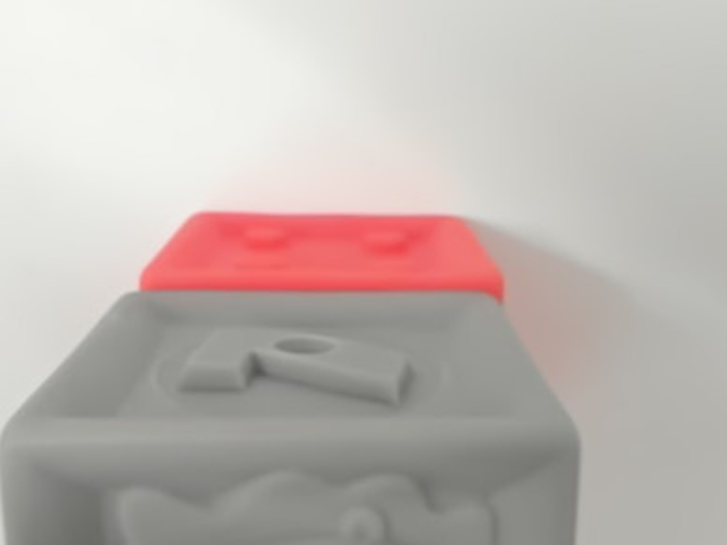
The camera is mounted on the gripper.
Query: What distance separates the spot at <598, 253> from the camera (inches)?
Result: 7.6 inches from the camera.
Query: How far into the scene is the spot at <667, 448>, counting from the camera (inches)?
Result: The camera is 8.0 inches from the spot at <667, 448>.
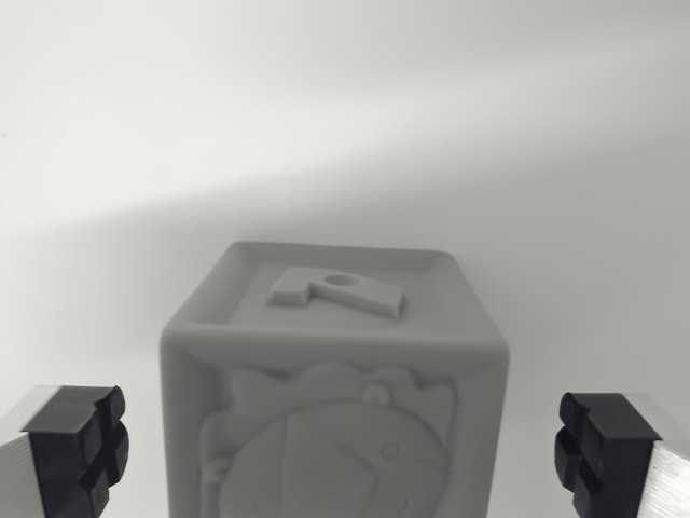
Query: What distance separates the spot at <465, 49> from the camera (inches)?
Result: 4.7 inches from the camera.
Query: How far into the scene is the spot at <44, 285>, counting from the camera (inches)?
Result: The camera is 5.3 inches from the spot at <44, 285>.
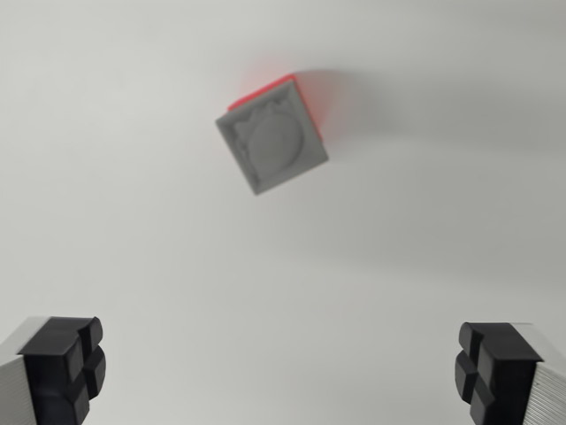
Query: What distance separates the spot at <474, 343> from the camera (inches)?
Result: 4.3 inches from the camera.
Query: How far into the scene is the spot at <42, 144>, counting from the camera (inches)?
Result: The camera is 15.3 inches from the spot at <42, 144>.
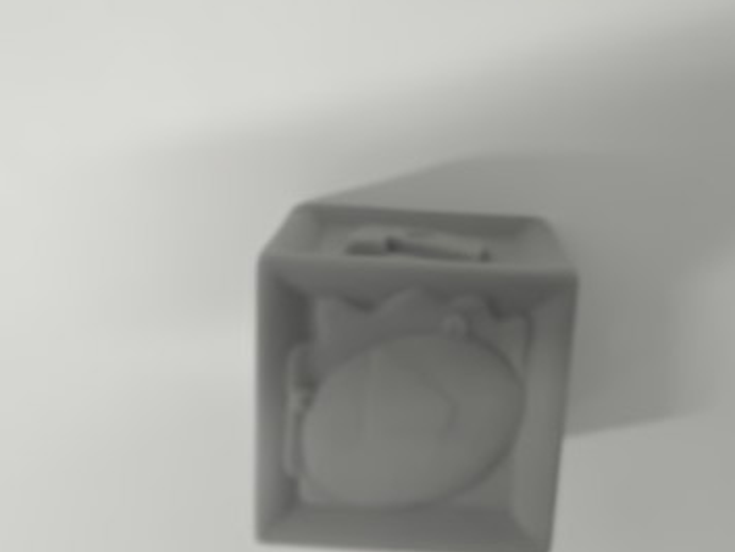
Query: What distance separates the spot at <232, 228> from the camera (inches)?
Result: 9.0 inches from the camera.
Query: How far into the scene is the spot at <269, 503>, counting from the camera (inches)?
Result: The camera is 7.3 inches from the spot at <269, 503>.
